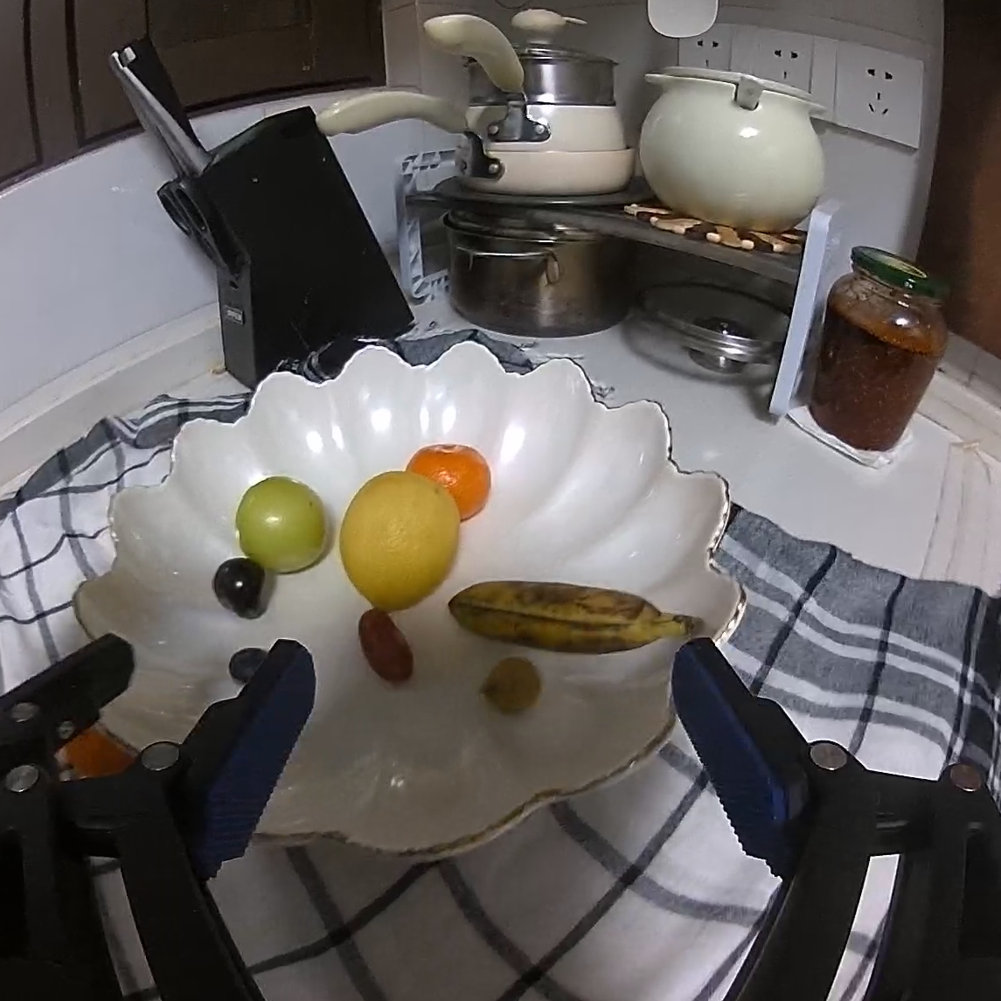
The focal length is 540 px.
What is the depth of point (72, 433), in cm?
38.7
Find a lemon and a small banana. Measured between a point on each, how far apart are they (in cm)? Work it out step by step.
Lemon: at (399, 532), depth ≈ 22.4 cm
Small banana: at (539, 615), depth ≈ 21.2 cm
Offset in the image plane ≈ 6.7 cm
Depth offset = 22.4 - 21.2 = 1.2 cm
Straight-line distance = sqrt(offset in the image plane^2 + depth offset^2) = sqrt(6.7^2 + 1.2^2) = 6.8 cm
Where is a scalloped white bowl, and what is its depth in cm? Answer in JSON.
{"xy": [404, 769], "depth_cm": 19.1}
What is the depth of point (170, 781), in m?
0.063
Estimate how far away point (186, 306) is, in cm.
43.6
